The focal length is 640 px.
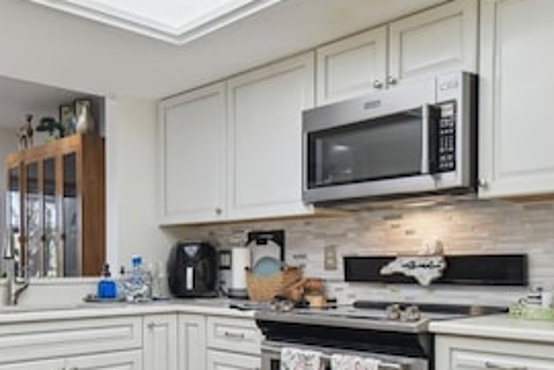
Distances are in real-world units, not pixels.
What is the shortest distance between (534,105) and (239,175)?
1.60 meters

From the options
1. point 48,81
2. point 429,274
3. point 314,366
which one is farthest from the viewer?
point 48,81

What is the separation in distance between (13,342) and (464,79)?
2070 mm

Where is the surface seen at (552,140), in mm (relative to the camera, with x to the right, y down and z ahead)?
(949, -142, 2230)

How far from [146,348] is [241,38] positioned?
5.02 ft

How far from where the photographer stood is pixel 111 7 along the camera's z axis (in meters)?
2.77

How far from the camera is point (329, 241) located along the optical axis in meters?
3.29

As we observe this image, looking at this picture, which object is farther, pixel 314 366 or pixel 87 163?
pixel 87 163

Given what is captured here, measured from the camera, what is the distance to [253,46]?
3107 millimetres

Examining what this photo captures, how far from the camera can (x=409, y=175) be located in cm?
250

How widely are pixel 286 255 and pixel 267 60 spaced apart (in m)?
1.03

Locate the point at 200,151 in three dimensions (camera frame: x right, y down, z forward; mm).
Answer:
(-442, -179, 3724)

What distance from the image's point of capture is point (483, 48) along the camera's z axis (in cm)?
247

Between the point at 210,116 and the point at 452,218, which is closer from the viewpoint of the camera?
the point at 452,218

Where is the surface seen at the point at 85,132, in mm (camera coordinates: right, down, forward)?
(-1281, -330, 4345)

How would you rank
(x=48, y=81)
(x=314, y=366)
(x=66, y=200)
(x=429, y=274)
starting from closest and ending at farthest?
1. (x=314, y=366)
2. (x=429, y=274)
3. (x=48, y=81)
4. (x=66, y=200)

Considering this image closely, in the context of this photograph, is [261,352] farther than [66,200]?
No

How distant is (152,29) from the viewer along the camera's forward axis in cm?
293

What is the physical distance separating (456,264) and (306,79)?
1.12 meters

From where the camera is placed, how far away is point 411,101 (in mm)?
2496

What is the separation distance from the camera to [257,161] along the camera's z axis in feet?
10.9

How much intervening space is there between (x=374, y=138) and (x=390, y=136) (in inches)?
3.4

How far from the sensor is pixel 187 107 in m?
3.85
